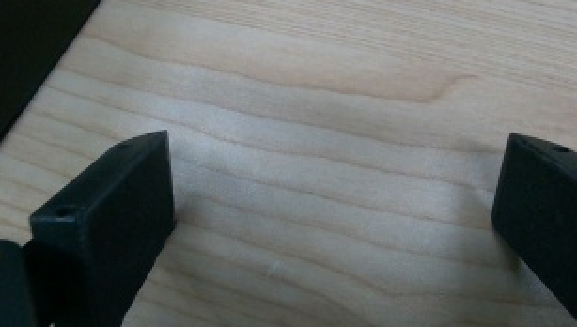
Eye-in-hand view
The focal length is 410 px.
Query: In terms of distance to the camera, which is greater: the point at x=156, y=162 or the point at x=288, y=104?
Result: the point at x=288, y=104
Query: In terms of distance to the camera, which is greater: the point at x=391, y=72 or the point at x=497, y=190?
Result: the point at x=391, y=72
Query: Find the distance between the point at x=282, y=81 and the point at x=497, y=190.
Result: 6.3 cm
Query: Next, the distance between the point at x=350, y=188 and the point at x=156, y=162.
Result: 4.8 cm
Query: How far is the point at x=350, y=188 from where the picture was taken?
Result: 10.4 cm
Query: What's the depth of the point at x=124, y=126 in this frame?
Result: 11.3 cm
